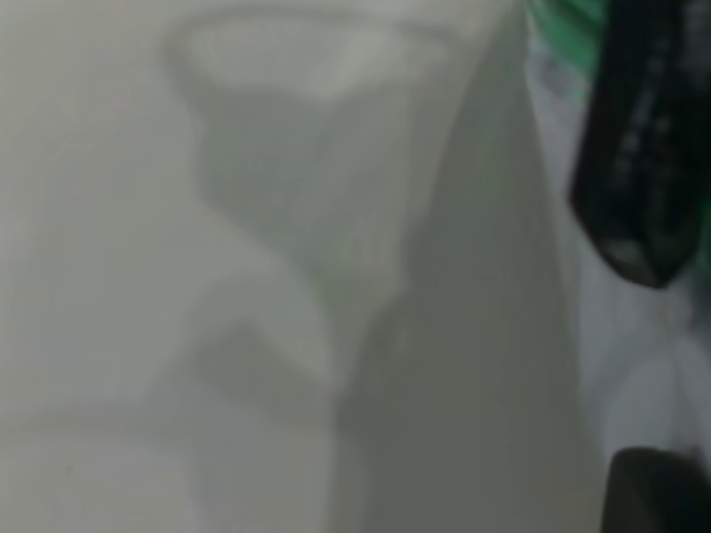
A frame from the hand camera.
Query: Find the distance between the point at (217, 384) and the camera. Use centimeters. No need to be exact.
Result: 21 cm
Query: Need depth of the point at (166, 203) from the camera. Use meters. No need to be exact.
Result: 0.24 m
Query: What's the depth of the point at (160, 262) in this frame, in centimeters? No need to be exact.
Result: 23 cm
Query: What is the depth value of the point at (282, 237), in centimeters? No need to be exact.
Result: 23 cm
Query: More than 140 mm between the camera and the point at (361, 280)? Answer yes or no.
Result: yes
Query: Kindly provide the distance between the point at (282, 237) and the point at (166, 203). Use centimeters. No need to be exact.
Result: 3 cm
